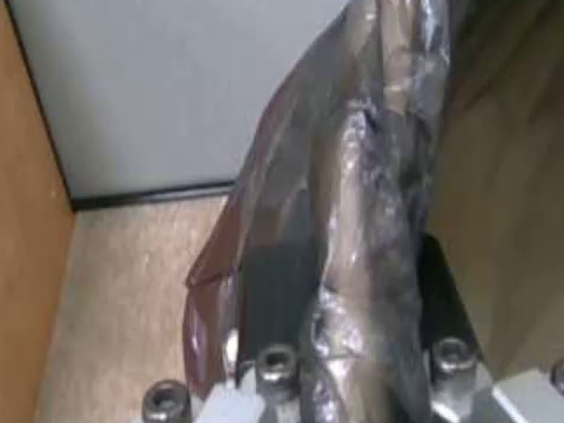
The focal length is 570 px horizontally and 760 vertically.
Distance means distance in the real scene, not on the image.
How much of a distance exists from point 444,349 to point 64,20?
0.548m

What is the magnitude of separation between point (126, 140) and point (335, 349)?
0.595 metres

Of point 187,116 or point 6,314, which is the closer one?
point 6,314

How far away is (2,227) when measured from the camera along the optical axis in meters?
0.524

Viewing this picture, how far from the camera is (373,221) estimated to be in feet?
0.355

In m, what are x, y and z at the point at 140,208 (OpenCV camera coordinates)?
(-0.173, -0.002, 0.716)

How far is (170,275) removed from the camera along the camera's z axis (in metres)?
0.659

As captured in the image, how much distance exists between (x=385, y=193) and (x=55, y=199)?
608mm

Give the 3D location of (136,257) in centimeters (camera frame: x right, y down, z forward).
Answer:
(-16.7, 4.1, 67.6)

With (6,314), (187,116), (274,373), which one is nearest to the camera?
(274,373)

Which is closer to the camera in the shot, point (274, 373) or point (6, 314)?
point (274, 373)

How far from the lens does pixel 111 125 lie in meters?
0.646

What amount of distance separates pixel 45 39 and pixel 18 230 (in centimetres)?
14.6

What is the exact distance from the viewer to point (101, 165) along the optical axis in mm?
678

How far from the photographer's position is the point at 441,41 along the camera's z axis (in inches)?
4.54

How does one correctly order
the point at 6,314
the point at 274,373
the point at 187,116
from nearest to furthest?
the point at 274,373, the point at 6,314, the point at 187,116

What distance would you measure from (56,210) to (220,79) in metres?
0.218

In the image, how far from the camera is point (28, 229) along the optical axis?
579 mm

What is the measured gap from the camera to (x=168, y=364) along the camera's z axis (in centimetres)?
59.4

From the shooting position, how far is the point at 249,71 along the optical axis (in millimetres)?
619

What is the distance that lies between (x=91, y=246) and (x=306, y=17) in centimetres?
32.2

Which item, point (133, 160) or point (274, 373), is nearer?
point (274, 373)

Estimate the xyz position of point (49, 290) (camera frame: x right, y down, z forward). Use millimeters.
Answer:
(-245, 63, 618)
